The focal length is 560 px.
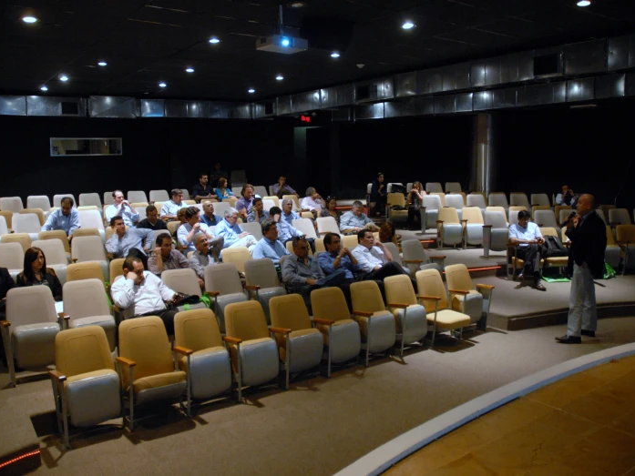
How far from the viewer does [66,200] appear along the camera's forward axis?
807 centimetres

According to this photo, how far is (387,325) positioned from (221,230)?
3.14 m

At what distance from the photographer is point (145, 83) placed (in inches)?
450

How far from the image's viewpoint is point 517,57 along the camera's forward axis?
9.06 m

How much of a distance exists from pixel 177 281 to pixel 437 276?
2805 mm

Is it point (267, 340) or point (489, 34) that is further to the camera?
point (489, 34)

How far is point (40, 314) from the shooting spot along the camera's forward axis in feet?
15.5

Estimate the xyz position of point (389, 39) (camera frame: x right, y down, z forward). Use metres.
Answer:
(1.02, -2.82, 8.05)

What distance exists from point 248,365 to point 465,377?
1962mm

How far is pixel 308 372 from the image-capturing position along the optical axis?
5.09m

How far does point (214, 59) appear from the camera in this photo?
917 cm

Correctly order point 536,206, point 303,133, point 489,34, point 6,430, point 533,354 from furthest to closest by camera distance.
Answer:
point 303,133 → point 536,206 → point 489,34 → point 533,354 → point 6,430

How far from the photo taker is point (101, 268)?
601 cm

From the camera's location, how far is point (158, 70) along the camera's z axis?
1002cm

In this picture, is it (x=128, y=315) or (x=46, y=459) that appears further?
(x=128, y=315)

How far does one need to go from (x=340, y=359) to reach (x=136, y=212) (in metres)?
5.50

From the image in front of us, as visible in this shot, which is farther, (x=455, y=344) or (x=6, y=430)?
(x=455, y=344)

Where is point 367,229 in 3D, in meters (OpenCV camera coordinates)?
(0.61, -0.10, 6.89)

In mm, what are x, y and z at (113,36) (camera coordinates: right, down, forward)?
(-2676, -2640, 7335)

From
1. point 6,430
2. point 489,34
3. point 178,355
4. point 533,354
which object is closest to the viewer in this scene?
point 6,430

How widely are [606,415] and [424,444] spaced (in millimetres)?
1342

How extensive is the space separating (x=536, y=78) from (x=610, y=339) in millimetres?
4530

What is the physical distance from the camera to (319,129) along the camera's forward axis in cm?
1801
